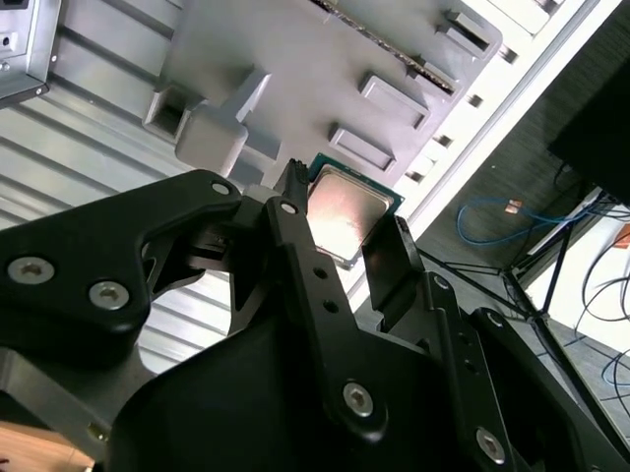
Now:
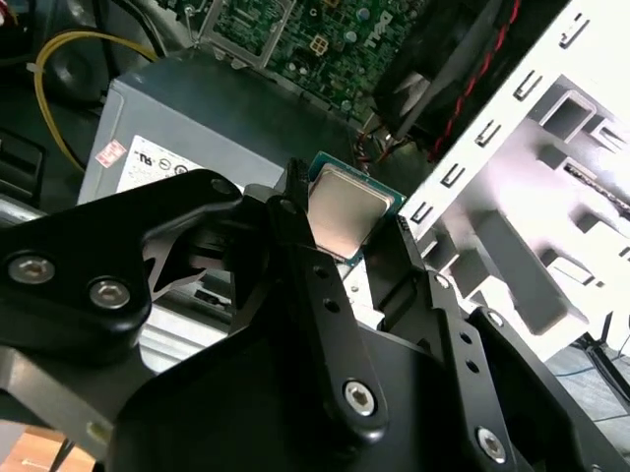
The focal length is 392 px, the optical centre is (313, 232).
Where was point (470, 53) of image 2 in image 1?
out of view
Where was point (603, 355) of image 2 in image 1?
[545, 326]
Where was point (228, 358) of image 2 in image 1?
on the gripper
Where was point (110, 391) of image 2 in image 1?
on the gripper
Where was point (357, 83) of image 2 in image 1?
out of view
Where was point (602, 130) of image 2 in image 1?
out of view
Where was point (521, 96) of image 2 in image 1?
out of view
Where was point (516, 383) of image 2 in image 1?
on the gripper
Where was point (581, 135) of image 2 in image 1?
out of view
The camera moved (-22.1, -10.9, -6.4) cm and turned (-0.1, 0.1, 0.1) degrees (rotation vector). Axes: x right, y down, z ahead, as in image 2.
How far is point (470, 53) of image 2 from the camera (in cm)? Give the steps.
In image 1: out of view, so can't triangulate
Depth ~ 15.7 cm
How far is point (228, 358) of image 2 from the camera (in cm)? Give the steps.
In image 1: it moves with the camera, so can't triangulate
Depth ~ 6.9 cm
